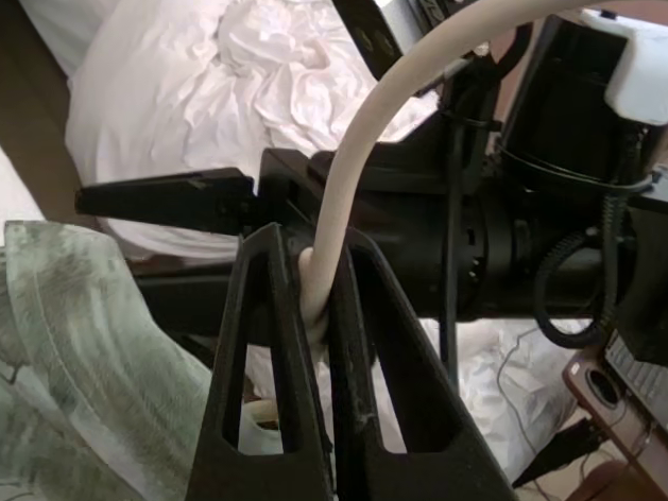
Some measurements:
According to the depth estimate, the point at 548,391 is 150 centimetres from the camera.
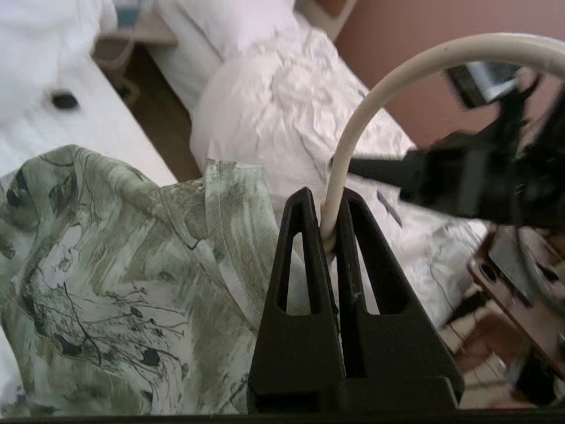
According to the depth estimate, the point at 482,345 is 146 centimetres from the camera.
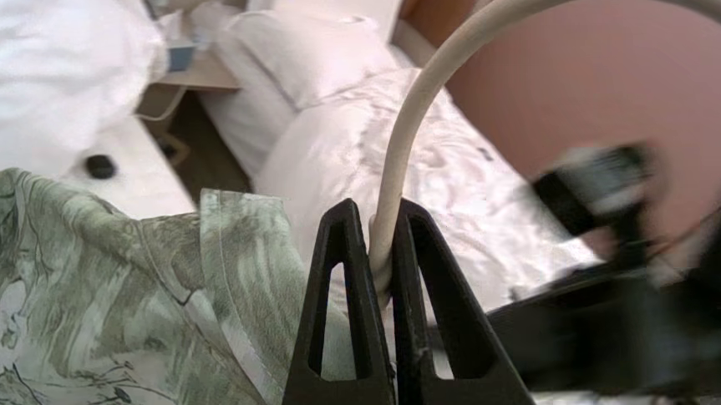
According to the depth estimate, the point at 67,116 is 94 centimetres from the camera.
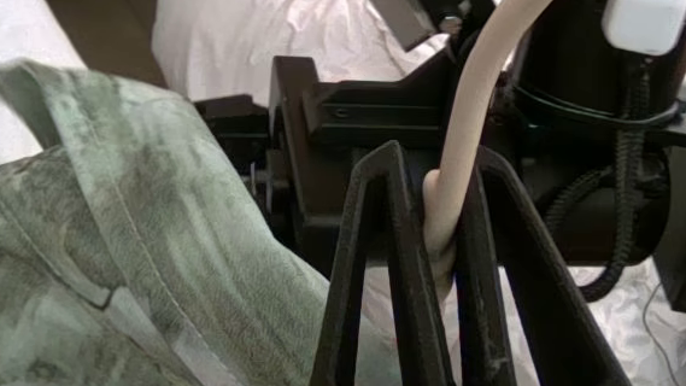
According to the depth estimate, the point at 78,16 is 196 centimetres from the camera.
